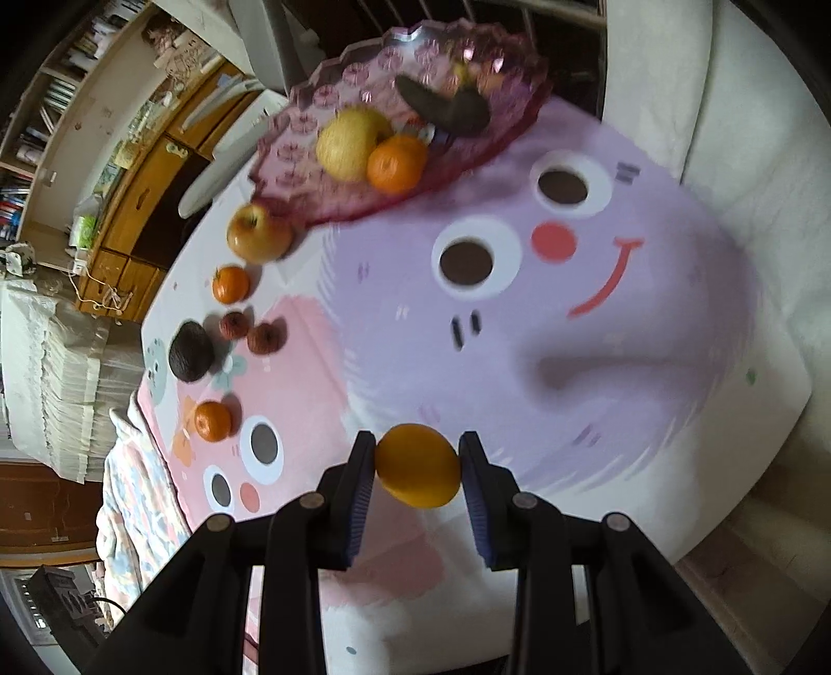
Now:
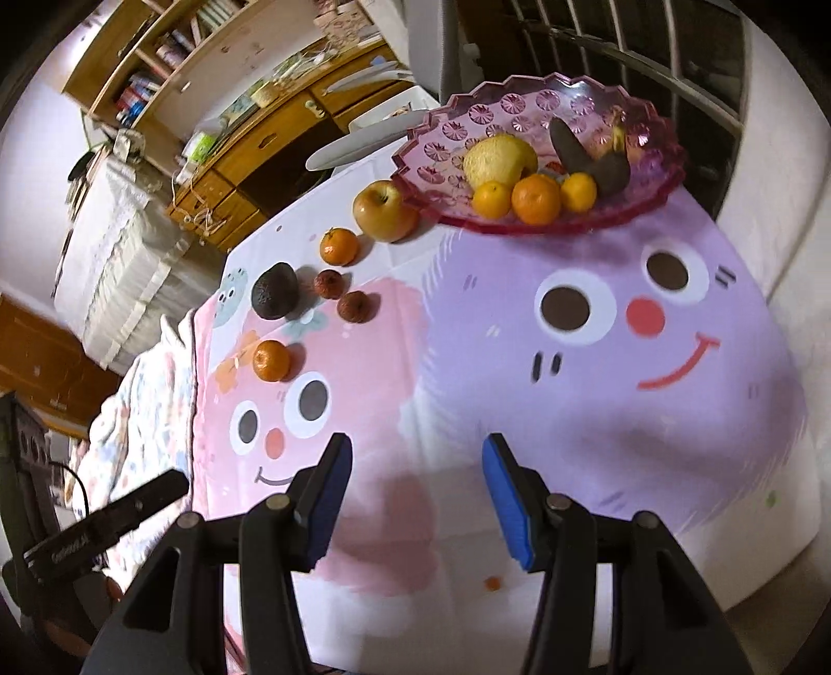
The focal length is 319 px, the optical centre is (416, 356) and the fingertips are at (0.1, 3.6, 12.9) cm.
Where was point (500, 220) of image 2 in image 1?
[370, 198]
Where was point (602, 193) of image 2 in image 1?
[466, 132]
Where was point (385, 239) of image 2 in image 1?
[269, 260]
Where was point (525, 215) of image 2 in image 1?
[387, 185]
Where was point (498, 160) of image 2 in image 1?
[347, 137]
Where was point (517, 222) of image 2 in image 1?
[385, 195]
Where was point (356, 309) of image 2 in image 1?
[266, 341]
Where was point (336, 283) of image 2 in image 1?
[239, 323]
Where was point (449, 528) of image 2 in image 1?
[435, 519]
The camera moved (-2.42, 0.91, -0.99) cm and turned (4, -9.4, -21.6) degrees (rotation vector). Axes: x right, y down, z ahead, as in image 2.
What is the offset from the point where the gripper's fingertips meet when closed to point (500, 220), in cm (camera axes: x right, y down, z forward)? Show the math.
Match in image 1: (370, 198)
Lens distortion: too large to triangulate
Estimated depth ≈ 23.6 cm
Right of the camera ≈ 6.9 cm
Down from the camera ≈ -11.1 cm
Offset = (right, down, depth) - fingertips = (6.9, -11.1, 23.6) - (0.1, 3.6, 12.9) = (6.8, -14.7, 10.7) cm
Would the fingertips close on that exact spot? no
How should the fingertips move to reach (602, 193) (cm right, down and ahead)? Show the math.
Match in image 1: (466, 132)
Lens distortion: too large to triangulate
Estimated depth ≈ 20.4 cm
Right of the camera ≈ 15.3 cm
Down from the camera ≈ -13.4 cm
Offset = (right, down, depth) - fingertips = (15.3, -13.4, 20.4) - (0.1, 3.6, 12.9) = (15.2, -17.0, 7.5) cm
Would the fingertips close on that exact spot? no
